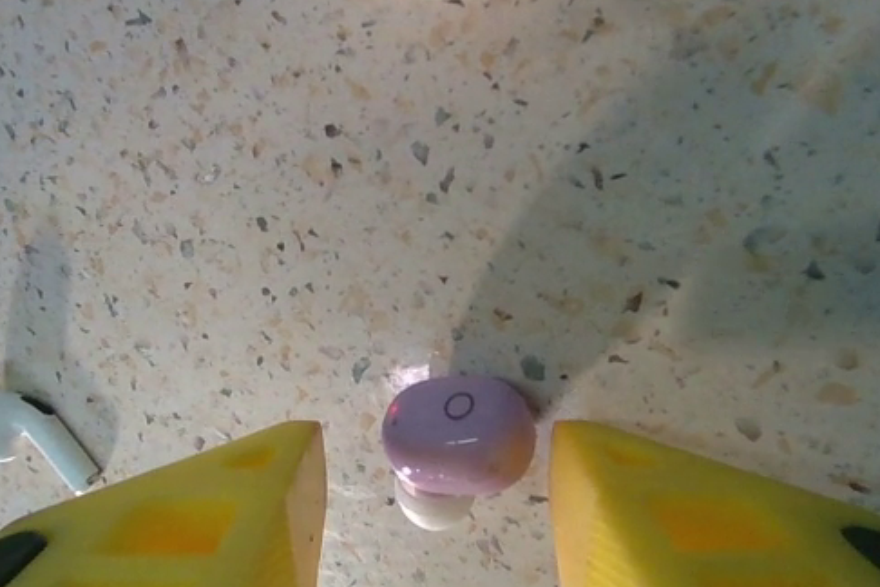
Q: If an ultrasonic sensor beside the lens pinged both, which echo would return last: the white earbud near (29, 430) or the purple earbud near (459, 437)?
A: the white earbud
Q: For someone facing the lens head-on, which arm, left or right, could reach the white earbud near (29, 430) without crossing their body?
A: right
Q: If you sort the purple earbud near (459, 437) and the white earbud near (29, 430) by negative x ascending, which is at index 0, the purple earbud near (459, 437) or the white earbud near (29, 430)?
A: the purple earbud
